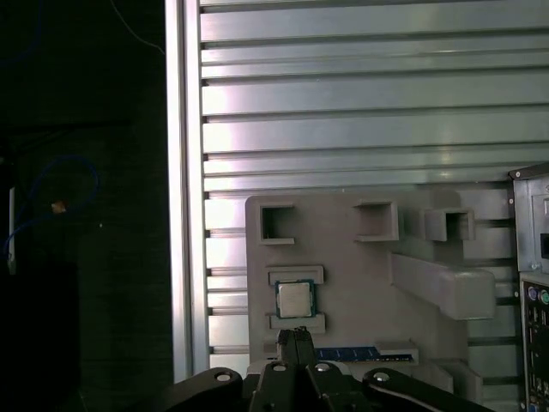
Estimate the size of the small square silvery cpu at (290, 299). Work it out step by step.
True size: about 3.6 cm
Edges: (277, 300), (314, 298)
Apparent size = sqrt((314 - 277)^2 + (300 - 298)^2) = 37 px
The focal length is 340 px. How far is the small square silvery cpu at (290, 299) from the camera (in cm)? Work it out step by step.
Depth = focal length * true size / apparent size = 340 * 3.6 / 37 = 33.1 cm
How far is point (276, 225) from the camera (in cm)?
34.3
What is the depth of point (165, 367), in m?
1.184
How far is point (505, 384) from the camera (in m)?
0.338
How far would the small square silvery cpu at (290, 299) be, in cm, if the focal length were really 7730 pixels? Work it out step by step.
Depth = focal length * true size / apparent size = 7730 * 3.6 / 37 = 752.1 cm
